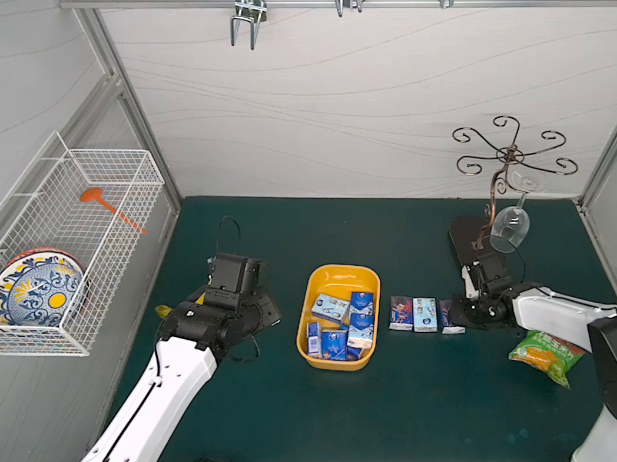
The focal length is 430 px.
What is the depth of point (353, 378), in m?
0.91
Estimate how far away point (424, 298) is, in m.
1.00
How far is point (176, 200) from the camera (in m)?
1.23
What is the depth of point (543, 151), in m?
0.88
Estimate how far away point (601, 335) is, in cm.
50.2
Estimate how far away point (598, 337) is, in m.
0.51
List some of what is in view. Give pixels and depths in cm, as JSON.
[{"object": "clear wine glass", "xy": [509, 230], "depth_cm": 90.3}, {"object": "black metal glass stand", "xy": [471, 242], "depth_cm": 111.9}, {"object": "blue Tempo tissue pack", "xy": [333, 343], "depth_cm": 90.1}]
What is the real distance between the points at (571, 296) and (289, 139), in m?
0.77
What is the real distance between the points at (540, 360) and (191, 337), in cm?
68.4
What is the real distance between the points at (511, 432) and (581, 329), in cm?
38.1
